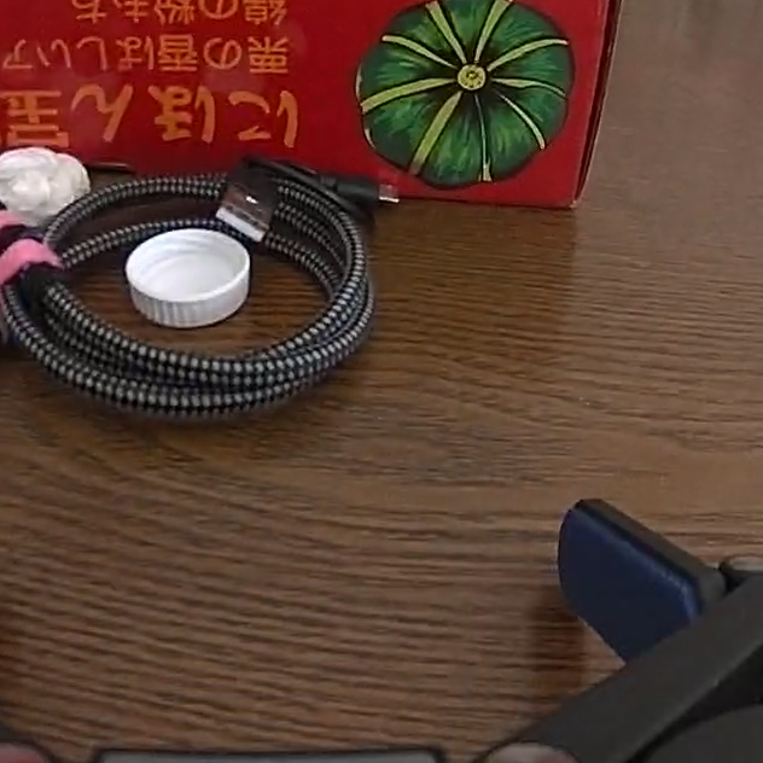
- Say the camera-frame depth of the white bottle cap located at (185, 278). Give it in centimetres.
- I'd estimate 22.0 cm.
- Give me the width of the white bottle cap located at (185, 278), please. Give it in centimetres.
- Just about 3.0 cm.
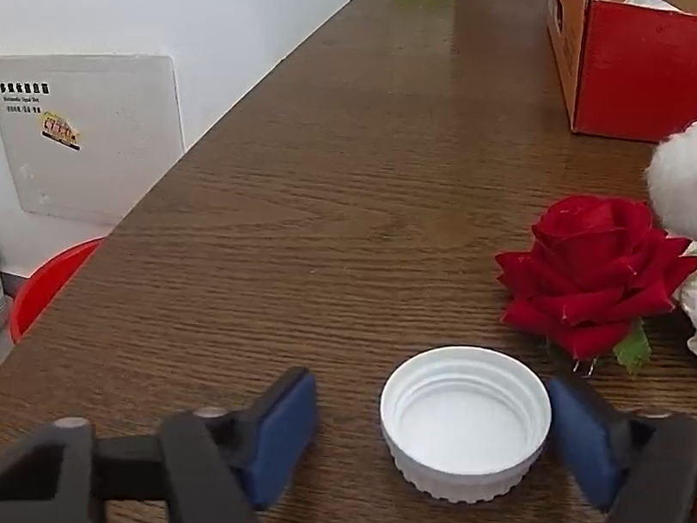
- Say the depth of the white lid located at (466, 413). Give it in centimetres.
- I'd estimate 15.4 cm.
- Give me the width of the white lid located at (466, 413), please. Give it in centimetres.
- Just about 4.1 cm.
